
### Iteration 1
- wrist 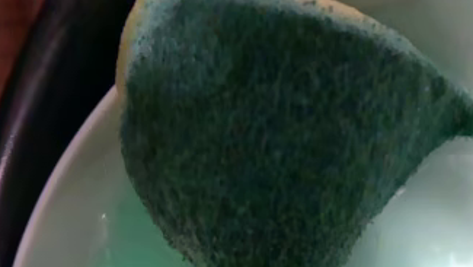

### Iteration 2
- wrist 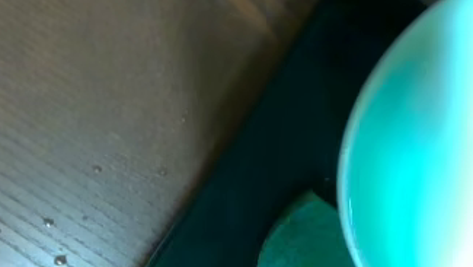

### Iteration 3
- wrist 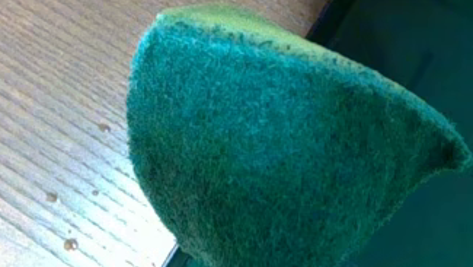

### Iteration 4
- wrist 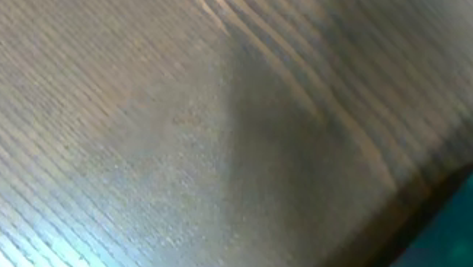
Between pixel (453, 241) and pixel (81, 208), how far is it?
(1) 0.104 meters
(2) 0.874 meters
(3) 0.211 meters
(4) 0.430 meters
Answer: 3
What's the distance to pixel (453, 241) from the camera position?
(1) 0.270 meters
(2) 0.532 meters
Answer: 1
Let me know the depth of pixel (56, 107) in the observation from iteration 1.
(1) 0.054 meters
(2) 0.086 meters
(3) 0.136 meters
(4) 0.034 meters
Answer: 2
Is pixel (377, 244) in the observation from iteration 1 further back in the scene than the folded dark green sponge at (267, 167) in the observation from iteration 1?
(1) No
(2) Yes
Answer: 2
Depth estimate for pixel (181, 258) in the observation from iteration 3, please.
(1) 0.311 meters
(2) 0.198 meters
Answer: 2
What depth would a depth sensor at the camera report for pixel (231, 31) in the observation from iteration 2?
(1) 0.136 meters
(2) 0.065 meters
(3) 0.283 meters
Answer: 3
